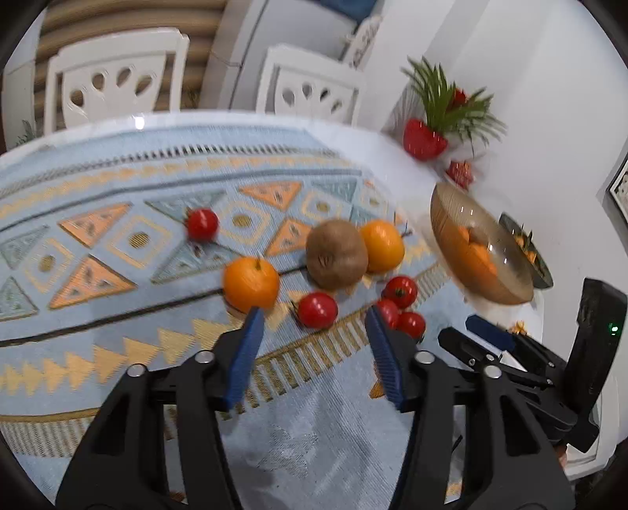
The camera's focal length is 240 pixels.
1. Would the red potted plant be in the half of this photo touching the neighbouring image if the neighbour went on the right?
yes
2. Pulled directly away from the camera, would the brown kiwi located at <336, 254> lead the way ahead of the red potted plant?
no
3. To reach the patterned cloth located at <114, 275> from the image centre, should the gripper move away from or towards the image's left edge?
towards
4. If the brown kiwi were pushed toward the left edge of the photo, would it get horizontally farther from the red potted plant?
yes
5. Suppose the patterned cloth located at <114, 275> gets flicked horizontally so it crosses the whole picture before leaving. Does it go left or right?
right
